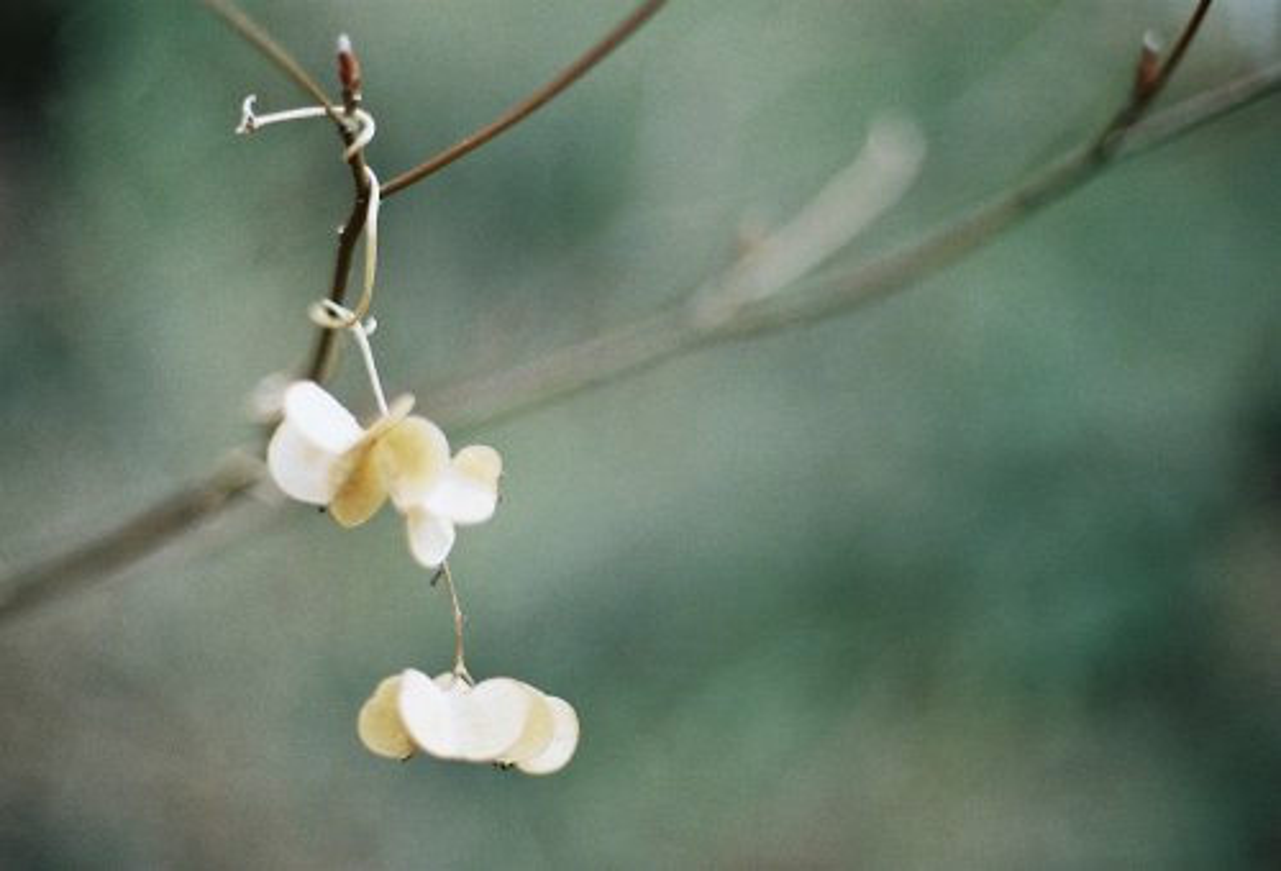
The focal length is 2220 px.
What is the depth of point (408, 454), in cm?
25.2
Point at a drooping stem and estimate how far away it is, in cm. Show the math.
Location: (457, 623)
Edges: (447, 562), (465, 680)
Apparent size = sqrt((465 - 447)^2 + (680 - 562)^2) = 119 px
Real size: about 1.5 cm
Distance from the camera = focal length * real size / apparent size = 2220 * 1.5 / 119 = 28.0 cm
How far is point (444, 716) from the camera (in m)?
0.260
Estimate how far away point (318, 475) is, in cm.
25.1
